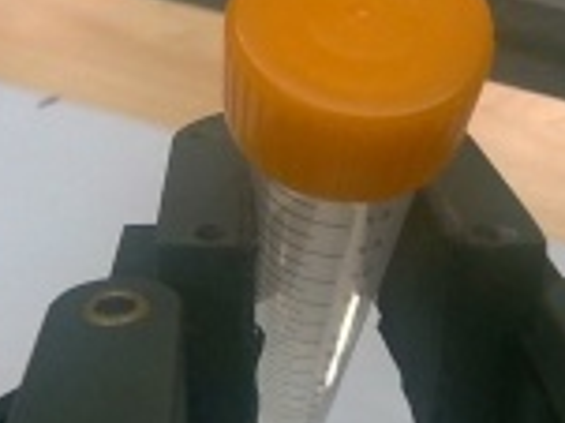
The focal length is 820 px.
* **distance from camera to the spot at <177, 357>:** 2.7 inches
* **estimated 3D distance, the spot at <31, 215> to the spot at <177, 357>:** 9.9 inches
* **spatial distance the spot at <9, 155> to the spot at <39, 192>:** 0.9 inches
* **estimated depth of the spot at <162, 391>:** 2.5 inches
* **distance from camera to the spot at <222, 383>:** 3.1 inches
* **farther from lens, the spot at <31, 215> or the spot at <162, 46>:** The spot at <162, 46>
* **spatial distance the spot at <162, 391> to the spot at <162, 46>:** 13.8 inches
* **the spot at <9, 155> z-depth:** 12.6 inches
